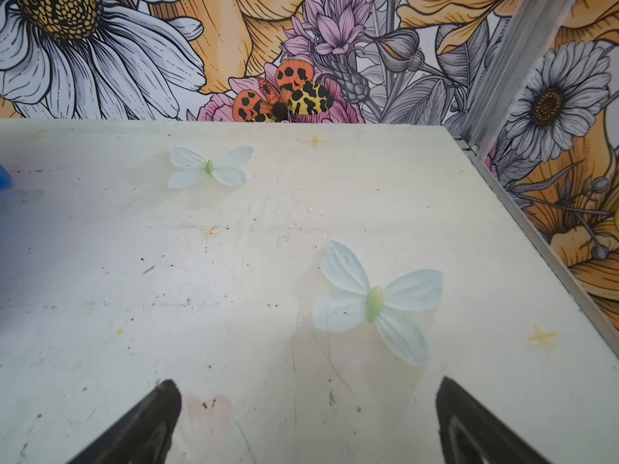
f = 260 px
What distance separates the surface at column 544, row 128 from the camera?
The camera is 0.341 m from the surface at column 544, row 128.
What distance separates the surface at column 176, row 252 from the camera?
The camera is 0.235 m from the surface at column 176, row 252.
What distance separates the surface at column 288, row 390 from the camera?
The camera is 0.164 m from the surface at column 288, row 390.
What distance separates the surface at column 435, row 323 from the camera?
The camera is 0.199 m from the surface at column 435, row 323.
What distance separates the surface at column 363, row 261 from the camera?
The camera is 0.236 m from the surface at column 363, row 261.
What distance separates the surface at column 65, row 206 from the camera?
The camera is 0.269 m from the surface at column 65, row 206.
